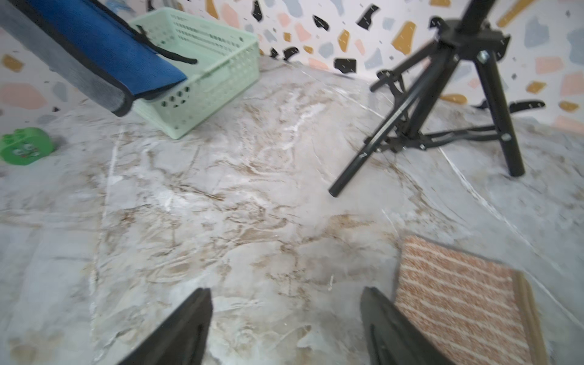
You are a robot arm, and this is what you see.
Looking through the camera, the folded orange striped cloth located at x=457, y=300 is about 0.205 meters away.
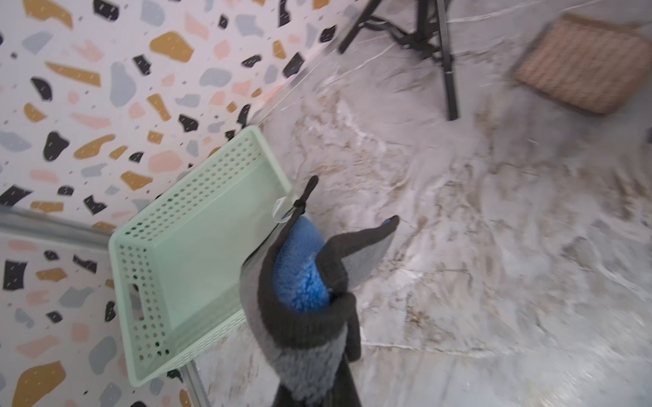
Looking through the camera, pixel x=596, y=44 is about 0.377 meters away.
